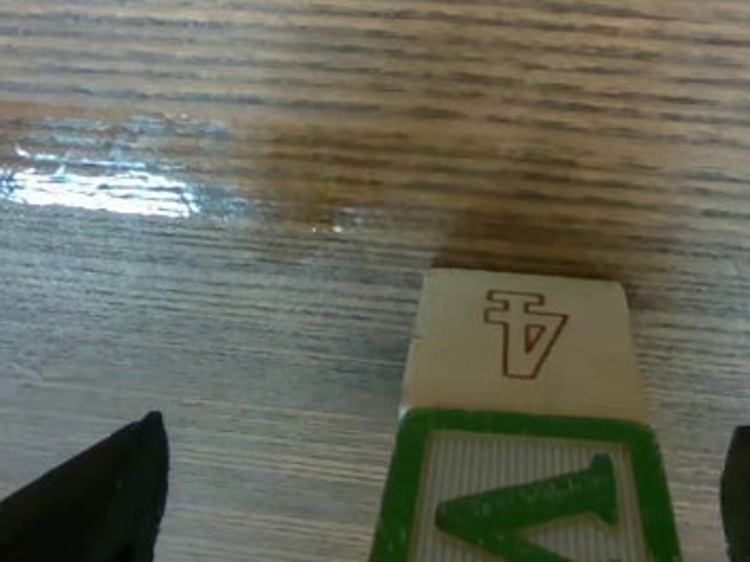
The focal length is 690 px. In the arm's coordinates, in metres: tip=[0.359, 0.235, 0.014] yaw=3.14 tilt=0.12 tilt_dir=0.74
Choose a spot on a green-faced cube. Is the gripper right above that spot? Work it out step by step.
Green-faced cube: pixel (527, 516)
Going straight down, the gripper lands at: (458, 338)
Offset right in the picture ≈ 0.011 m
Offset up in the picture ≈ 0.016 m (as if seen from straight overhead; perspective puts the point's pixel below the landing spot)
Picture right, in the arm's axes = (cos(yaw), sin(yaw)) = (cos(3.14), sin(3.14)) = (-1.000, 0.002)
Picture up, in the arm's axes = (-sin(yaw), cos(yaw)) = (-0.002, -1.000)
Move = offset right · picture right + offset up · picture up = 0.011 · (-1.000, 0.002) + 0.016 · (-0.002, -1.000) = (-0.011, -0.016) m
Target = tip + move = (0.359, 0.235) + (-0.011, -0.016) = (0.348, 0.219) m
Distance to move = √((-0.011)² + (-0.016)²) = 0.019 m
Lined up (within 0.02 m)? 0.019 < 0.02, so yes
